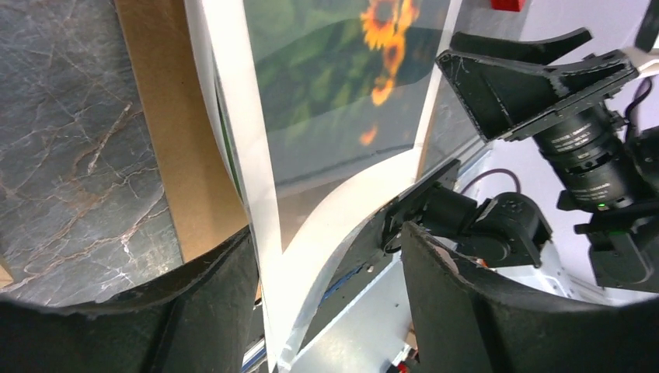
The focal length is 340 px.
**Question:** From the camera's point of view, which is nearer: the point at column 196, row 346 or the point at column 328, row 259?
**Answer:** the point at column 196, row 346

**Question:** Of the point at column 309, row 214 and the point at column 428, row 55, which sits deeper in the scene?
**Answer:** the point at column 428, row 55

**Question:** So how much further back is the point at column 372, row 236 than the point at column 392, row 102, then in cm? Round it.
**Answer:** roughly 9 cm

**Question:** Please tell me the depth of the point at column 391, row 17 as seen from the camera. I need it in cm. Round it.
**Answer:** roughly 25 cm

